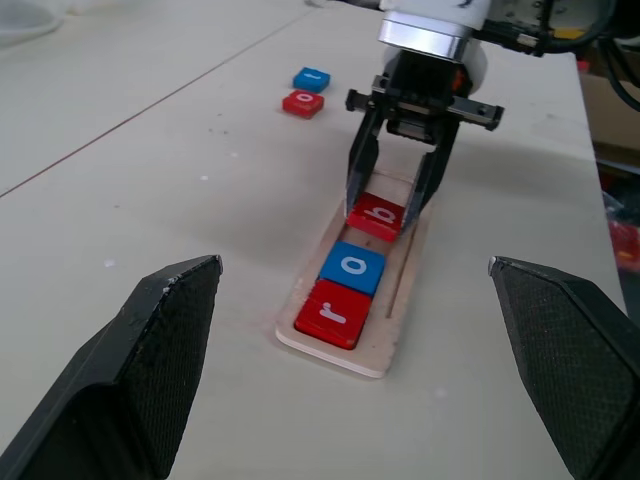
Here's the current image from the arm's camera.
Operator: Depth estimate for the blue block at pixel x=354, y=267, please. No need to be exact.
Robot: Depth: 22 centimetres.
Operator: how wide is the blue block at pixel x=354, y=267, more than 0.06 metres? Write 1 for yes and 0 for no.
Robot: 0
